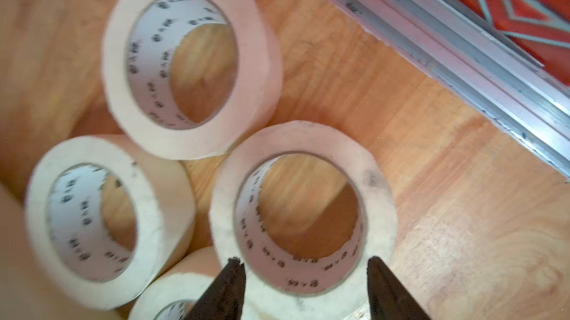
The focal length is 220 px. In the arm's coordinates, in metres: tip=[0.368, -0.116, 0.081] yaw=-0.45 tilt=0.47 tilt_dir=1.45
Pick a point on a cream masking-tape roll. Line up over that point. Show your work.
Cream masking-tape roll: at (103, 274)
Where the gripper would land: (321, 217)
Error right in the picture ≈ -0.162 m
Error up in the picture ≈ -0.042 m
Picture right, in the arm's axes = (cos(yaw), sin(yaw)) = (cos(-0.45), sin(-0.45)) = (0.900, -0.435)
Picture up, in the arm's axes = (-sin(yaw), cos(yaw)) = (0.435, 0.900)
Move = error right · picture right + error up · picture up = -0.162 · (0.900, -0.435) + (-0.042) · (0.435, 0.900) = (-0.164, 0.033) m
Target = tip + move = (0.368, -0.116) + (-0.164, 0.033) = (0.204, -0.083) m
Distance to move = √((-0.164)² + 0.033²) = 0.167 m
Already lined up (within 0.02 m)? 0.167 ≥ 0.02, so no
